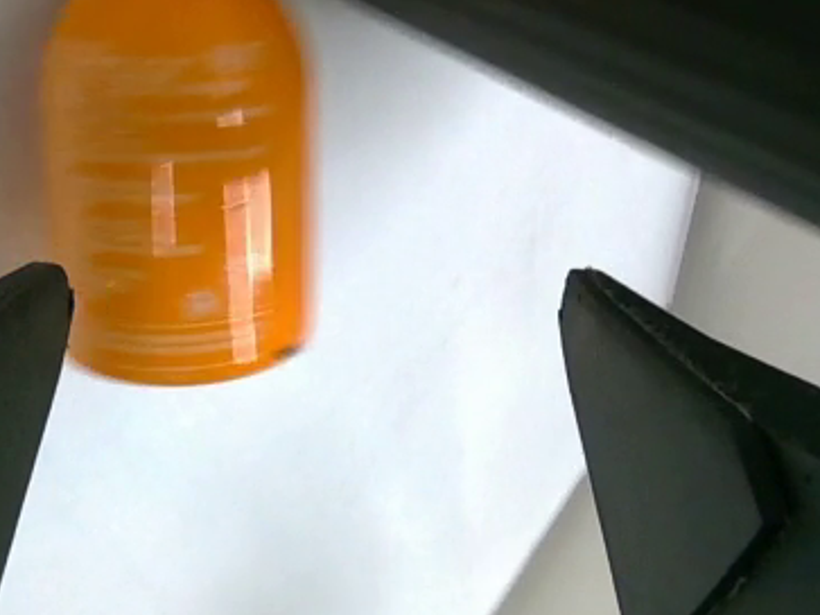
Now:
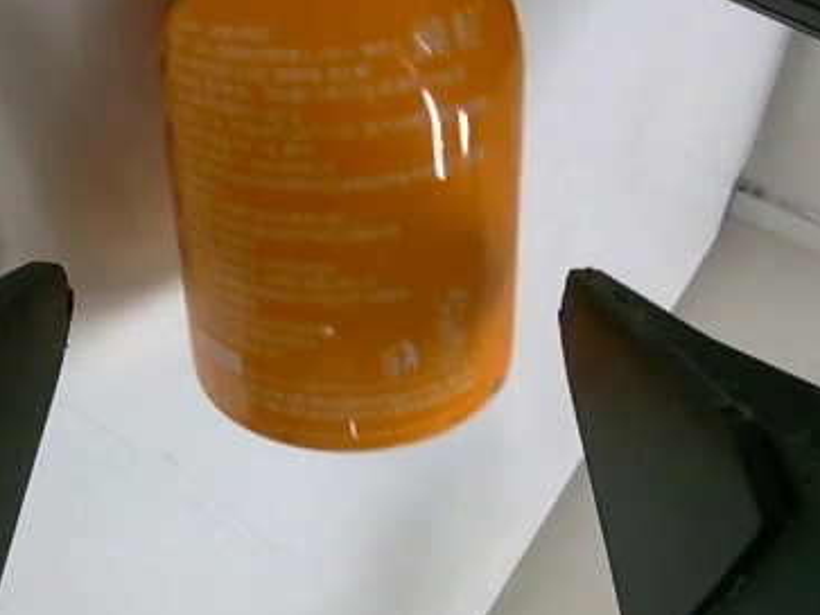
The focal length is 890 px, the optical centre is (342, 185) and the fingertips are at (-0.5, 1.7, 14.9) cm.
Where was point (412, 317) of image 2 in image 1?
[210, 270]
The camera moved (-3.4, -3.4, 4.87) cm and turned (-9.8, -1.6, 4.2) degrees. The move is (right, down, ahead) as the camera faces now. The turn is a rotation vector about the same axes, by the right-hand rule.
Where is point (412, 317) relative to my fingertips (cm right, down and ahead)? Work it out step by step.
In image 1: (210, 270)
Lens distortion: small
With the camera's turn undone = (210, 270) rotated by (9.8, 1.6, -4.2) degrees = (237, 126)
Parallax in y = 126 - 317 = -191 px
Pixels from centre = 126 - 185 = -59 px
Depth = (focal length * move down - pixels from centre * move ahead) / parallax = (890 * (-3.4) - (-59) * 4.87) / (-191) = (-3026 - (-287.33)) / (-191) = -2738.67 / (-191) = 14.3 cm
Right of the camera = (x - centre x) * depth / focal length = (412 - 342) * 14.3 / 890 = 1.1 cm
Down from the camera = (y - centre y) * depth / focal length = (317 - 185) * 14.3 / 890 = 2.1 cm
Offset = (right, down, depth) - fingertips = (1.1, 2.1, 14.3) - (-0.5, 1.7, 14.9) = (1.6, 0.4, -0.6) cm
Between the fingers? yes
